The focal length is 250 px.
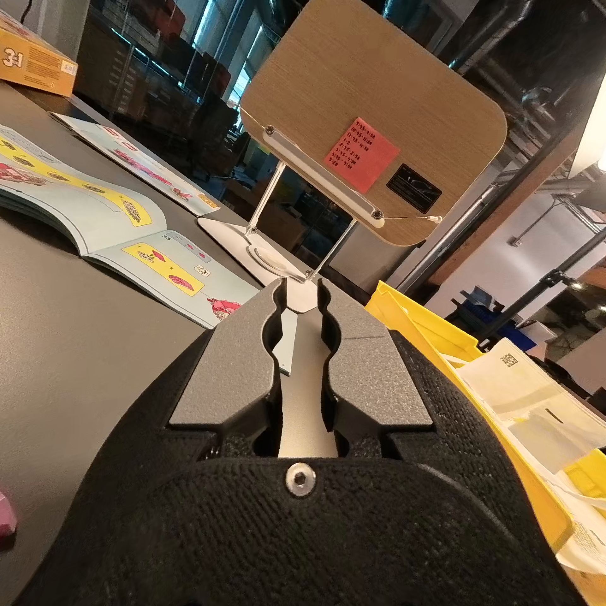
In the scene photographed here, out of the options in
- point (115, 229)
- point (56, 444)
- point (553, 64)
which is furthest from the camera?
point (553, 64)

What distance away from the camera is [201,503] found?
47 millimetres

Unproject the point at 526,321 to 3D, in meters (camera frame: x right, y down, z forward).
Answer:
(1.535, 0.129, 1.743)

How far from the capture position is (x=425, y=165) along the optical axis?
0.36 meters

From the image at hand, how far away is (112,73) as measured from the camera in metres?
2.66

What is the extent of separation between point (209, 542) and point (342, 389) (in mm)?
43

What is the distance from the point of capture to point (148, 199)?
293mm

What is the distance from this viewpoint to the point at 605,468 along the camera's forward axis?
0.800 feet

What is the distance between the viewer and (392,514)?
4.5cm

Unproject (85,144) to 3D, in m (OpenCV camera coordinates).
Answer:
(-0.310, -0.226, 0.362)

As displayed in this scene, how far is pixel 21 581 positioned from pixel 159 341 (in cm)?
11.9

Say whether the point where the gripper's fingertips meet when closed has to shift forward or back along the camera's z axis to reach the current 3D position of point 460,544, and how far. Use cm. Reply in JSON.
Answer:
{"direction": "back", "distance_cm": 11.1}

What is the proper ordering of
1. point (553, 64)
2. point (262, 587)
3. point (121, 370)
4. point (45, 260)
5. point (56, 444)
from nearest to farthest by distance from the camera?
point (262, 587) < point (56, 444) < point (121, 370) < point (45, 260) < point (553, 64)

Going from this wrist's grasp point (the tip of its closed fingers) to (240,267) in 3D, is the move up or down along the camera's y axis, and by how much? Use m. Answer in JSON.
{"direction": "up", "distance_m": 0.037}

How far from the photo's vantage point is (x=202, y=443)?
6.0 cm

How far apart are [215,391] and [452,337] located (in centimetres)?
42.8

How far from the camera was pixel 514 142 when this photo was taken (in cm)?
321.9

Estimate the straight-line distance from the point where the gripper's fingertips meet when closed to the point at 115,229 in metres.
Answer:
0.20

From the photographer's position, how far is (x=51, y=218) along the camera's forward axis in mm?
188

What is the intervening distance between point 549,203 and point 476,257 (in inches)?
50.93

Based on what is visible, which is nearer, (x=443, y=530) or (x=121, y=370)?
(x=443, y=530)

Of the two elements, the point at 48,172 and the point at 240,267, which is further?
the point at 240,267

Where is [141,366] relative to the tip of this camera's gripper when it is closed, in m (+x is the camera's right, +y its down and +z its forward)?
(-0.101, 0.053, 0.006)

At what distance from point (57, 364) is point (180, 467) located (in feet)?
0.42

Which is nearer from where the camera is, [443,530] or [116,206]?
[443,530]

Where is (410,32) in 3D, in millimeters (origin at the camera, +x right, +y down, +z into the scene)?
(1258, -3178, 2986)

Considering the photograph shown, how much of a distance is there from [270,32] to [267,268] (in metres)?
6.87
